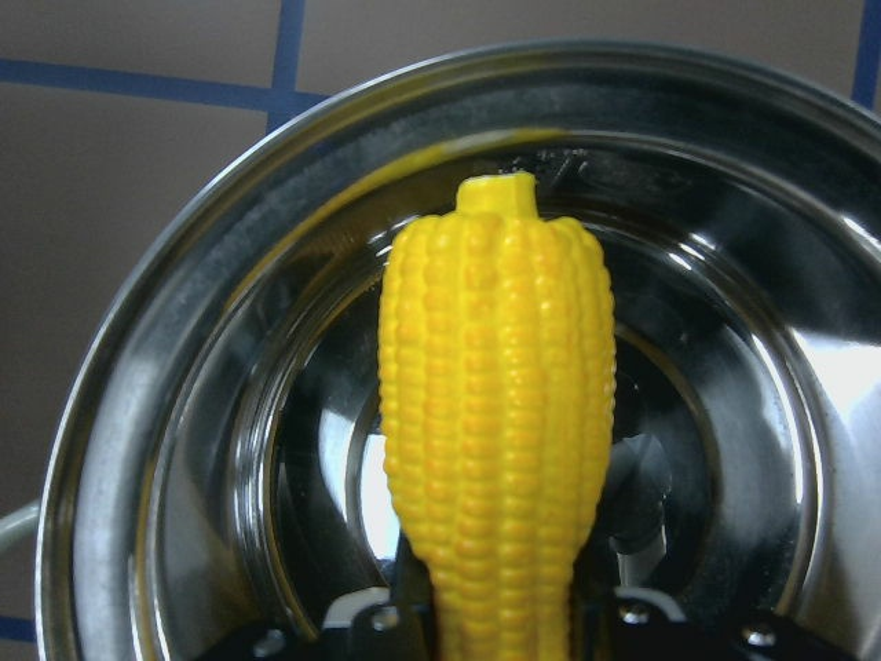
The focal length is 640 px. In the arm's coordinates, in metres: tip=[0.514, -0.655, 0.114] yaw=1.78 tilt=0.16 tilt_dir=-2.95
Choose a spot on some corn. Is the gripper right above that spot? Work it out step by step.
Corn: at (497, 329)
Spot straight below the gripper: (490, 562)
Offset right in the image ≈ 0.000 m
Offset up in the image ≈ 0.056 m
Image right, in the arm's axes = (cos(yaw), sin(yaw)) = (cos(1.78), sin(1.78)) = (-0.208, 0.978)
Image up, in the arm's axes = (-sin(yaw), cos(yaw)) = (-0.978, -0.208)
Move = offset right × image right + offset up × image up = 0.000 × (-0.208, 0.978) + 0.056 × (-0.978, -0.208) = (-0.055, -0.012) m
New position = tip + move = (0.514, -0.655) + (-0.055, -0.012) = (0.459, -0.667) m
Distance to move = √((-0.055)² + (-0.012)²) = 0.056 m
Lined up (within 0.02 m)? 0.056 ≥ 0.02, so no
